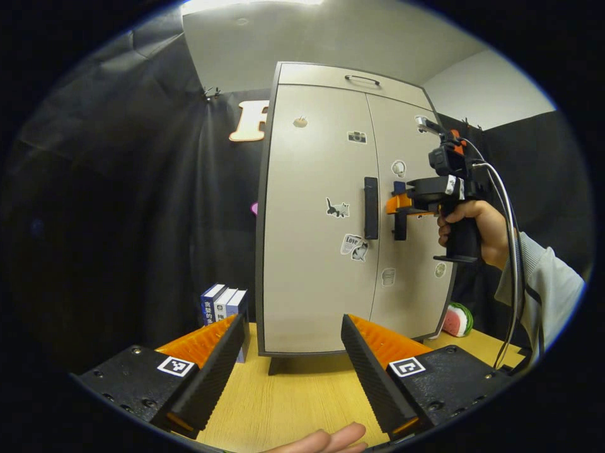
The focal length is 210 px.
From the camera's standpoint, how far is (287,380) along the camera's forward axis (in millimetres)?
414

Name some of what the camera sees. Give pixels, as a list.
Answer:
- wooden table [294,396]

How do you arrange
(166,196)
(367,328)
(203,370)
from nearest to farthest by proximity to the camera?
(203,370) < (367,328) < (166,196)

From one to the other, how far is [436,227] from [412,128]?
1.017 feet

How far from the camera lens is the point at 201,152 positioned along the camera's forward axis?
2.636ft

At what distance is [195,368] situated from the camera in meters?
0.059

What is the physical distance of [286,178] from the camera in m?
0.404

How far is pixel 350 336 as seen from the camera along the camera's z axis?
0.384ft

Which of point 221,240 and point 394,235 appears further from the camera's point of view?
point 221,240

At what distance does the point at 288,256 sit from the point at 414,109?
0.602 m

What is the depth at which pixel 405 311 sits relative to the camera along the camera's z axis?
0.421 m

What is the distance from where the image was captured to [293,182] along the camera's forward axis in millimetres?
405

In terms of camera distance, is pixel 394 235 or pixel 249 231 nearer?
pixel 394 235

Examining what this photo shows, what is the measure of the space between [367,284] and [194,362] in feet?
1.345

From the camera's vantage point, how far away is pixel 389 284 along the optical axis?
41.8 cm

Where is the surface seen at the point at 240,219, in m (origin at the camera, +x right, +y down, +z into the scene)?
(-0.261, -0.035, 0.818)

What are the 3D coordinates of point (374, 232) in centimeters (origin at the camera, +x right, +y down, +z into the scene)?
(14.3, 1.3, 38.6)

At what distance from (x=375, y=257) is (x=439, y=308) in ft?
0.967
